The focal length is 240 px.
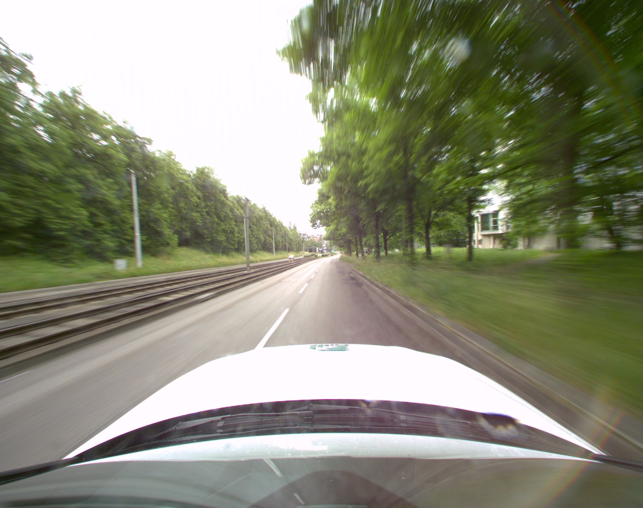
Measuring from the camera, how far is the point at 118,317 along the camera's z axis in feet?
19.4

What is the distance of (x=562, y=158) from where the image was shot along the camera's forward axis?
3414 millimetres

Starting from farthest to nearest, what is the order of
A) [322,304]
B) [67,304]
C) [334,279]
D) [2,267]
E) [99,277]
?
[99,277] > [2,267] > [334,279] > [67,304] > [322,304]

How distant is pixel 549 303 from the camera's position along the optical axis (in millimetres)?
3532

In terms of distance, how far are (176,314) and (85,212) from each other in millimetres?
21633

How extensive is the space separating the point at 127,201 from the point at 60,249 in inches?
332

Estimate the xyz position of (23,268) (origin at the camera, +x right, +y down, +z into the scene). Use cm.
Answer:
(-2011, 101, 1599)

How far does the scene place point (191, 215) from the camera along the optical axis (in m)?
39.8

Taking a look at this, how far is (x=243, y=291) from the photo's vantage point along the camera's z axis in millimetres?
10516

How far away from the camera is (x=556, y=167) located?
344 cm

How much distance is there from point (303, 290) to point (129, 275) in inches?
818

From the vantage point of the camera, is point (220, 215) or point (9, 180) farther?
point (220, 215)

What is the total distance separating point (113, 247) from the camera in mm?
24339

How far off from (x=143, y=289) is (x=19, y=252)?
1543 centimetres

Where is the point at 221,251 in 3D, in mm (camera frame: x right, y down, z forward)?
(-21619, -242, 49621)

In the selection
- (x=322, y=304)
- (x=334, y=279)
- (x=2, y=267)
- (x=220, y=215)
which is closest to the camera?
(x=322, y=304)

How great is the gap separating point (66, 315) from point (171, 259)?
94.9 feet

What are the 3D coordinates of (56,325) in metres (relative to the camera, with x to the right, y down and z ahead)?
(-6.55, 1.75, 5.85)

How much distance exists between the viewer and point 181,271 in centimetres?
2980

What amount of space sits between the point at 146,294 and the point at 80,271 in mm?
14577

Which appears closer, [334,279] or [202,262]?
[334,279]

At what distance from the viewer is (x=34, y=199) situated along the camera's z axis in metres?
17.7

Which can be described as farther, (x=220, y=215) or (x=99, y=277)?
(x=220, y=215)
